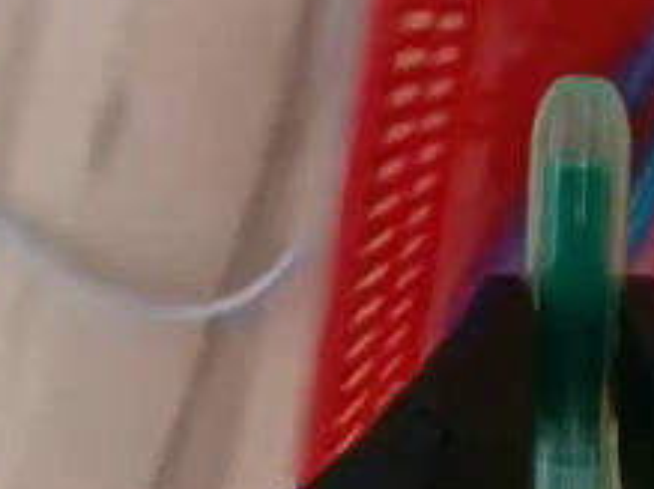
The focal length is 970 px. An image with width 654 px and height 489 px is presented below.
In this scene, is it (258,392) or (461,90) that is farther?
(258,392)

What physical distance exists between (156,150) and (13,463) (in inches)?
3.56

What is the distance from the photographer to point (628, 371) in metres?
0.09

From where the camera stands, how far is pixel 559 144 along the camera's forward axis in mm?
94

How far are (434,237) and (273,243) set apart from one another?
0.129ft

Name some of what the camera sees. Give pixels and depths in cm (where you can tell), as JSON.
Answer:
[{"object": "white cable", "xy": [28, 240]}, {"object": "light green marker", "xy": [577, 260], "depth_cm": 9.6}]

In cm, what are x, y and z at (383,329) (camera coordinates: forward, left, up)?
(20.5, -1.3, -1.7)

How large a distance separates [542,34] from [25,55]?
0.398ft

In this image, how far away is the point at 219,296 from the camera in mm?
241

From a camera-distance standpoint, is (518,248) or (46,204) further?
(46,204)

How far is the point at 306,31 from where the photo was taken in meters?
0.22

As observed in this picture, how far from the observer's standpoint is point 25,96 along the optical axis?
0.790ft

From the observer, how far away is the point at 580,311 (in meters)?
0.10

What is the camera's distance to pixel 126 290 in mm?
246

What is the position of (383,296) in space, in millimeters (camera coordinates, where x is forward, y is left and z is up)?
(199, -12, -10)

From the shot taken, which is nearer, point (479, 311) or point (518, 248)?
point (479, 311)

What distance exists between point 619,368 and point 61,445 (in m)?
0.20

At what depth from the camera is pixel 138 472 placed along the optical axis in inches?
10.15
